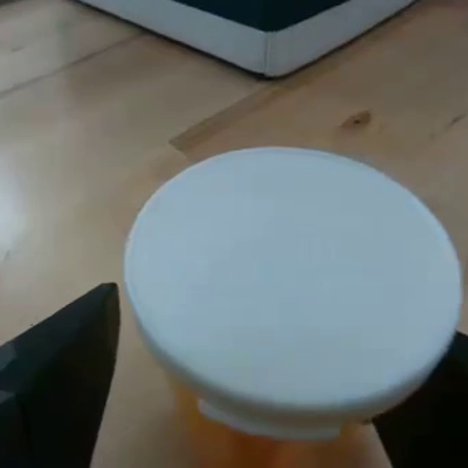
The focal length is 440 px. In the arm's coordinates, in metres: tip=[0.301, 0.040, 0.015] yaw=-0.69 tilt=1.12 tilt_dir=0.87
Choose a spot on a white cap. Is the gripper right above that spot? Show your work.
White cap: at (292, 277)
Going straight down, the gripper lands at: (230, 304)
Gap right in the picture ≈ 0.005 m
Gap up in the picture ≈ -0.022 m (as if seen from straight overhead; perspective puts the point's pixel above the landing spot)
Picture right, in the arm's axes = (cos(yaw), sin(yaw)) = (cos(-0.69), sin(-0.69)) = (0.771, -0.637)
Picture up, in the arm's axes = (-sin(yaw), cos(yaw)) = (0.637, 0.771)
Move = gap right × picture right + gap up × picture up = 0.005 × (0.771, -0.637) + (-0.022) × (0.637, 0.771) = (-0.010, -0.020) m
Target = tip + move = (0.301, 0.040) + (-0.010, -0.020) = (0.291, 0.020) m
Distance to move = √((-0.010)² + (-0.020)²) = 0.022 m
Lined up (within 0.02 m)? 0.022 ≥ 0.02, so no
